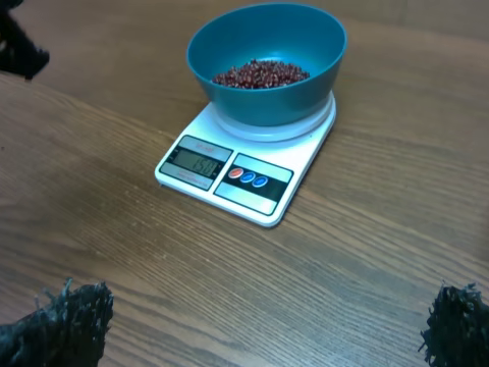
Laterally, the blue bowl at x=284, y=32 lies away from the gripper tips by 0.010 metres right.
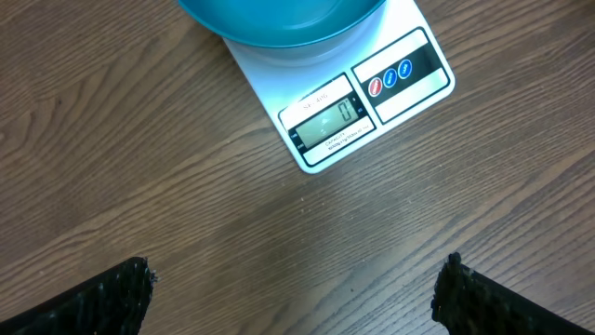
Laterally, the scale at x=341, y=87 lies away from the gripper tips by 0.037 metres right.
